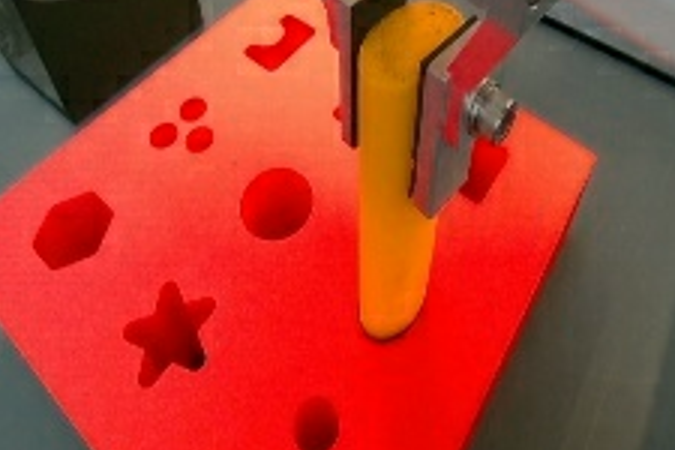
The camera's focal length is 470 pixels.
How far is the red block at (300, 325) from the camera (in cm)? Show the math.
Real size ~ 23.0 cm
Opposite edges: (34, 175), (473, 423)
Size in pixels = sqrt((473 - 34)**2 + (423 - 175)**2) = 504 px
Distance from the camera = focal length * real size / size in pixels = 470 * 23.0 / 504 = 21.4 cm
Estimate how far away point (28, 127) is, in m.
0.326
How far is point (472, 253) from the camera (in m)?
0.217
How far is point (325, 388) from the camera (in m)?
0.185
